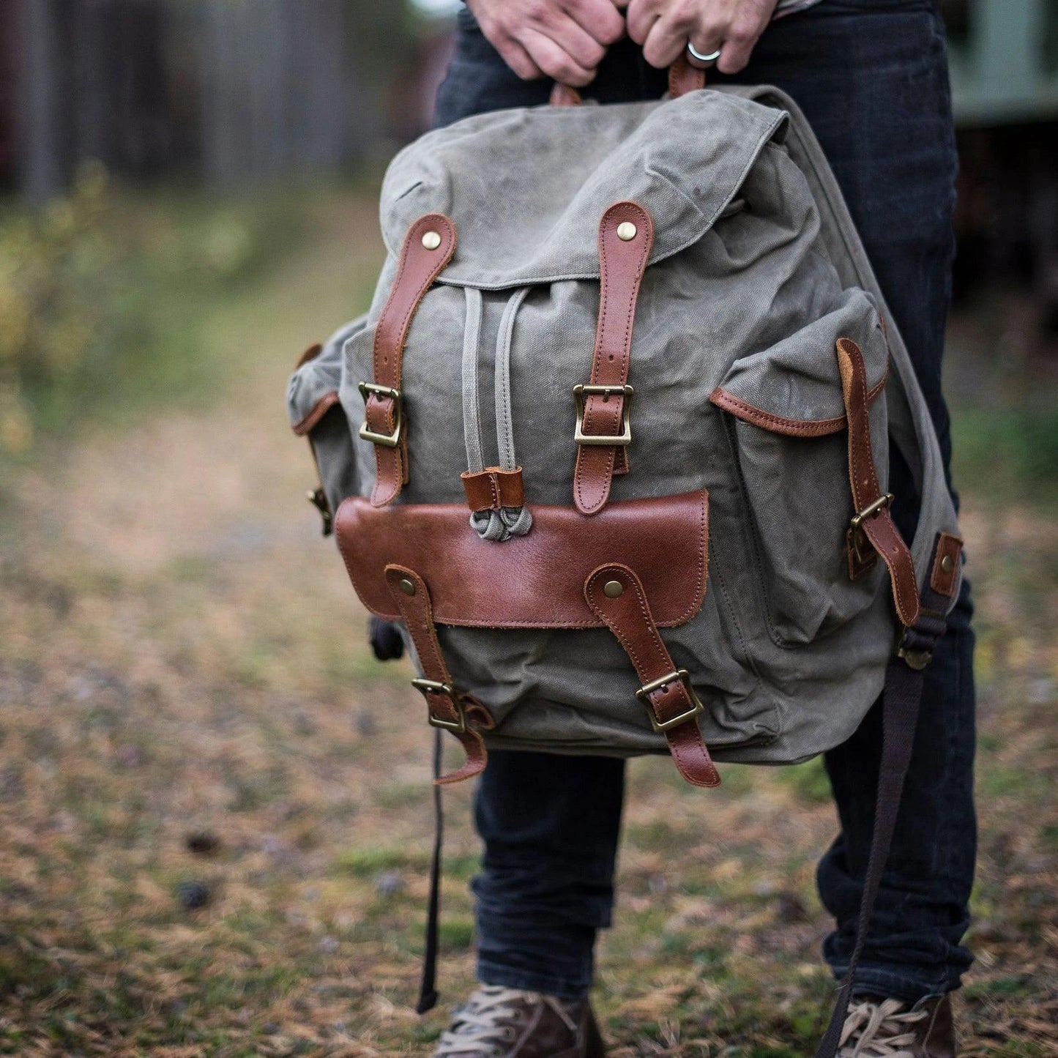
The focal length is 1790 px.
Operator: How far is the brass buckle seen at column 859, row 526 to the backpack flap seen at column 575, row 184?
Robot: 300 millimetres
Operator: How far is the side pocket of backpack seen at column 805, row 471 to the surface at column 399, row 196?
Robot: 331 millimetres
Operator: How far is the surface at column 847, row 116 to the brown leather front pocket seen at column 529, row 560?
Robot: 374 millimetres
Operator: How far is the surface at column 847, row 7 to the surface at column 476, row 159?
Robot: 266 millimetres
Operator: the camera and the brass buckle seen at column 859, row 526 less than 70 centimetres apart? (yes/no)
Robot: no
